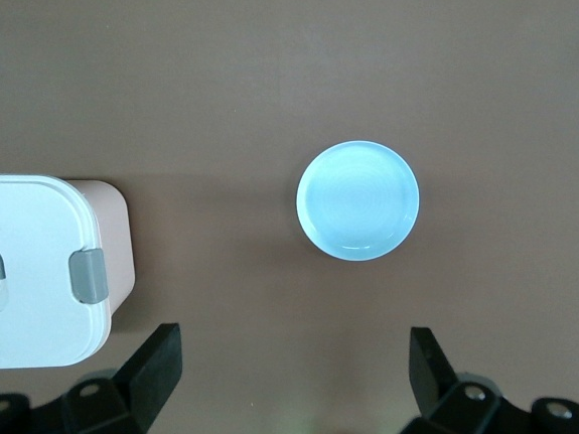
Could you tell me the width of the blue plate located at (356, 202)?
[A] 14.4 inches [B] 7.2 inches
B

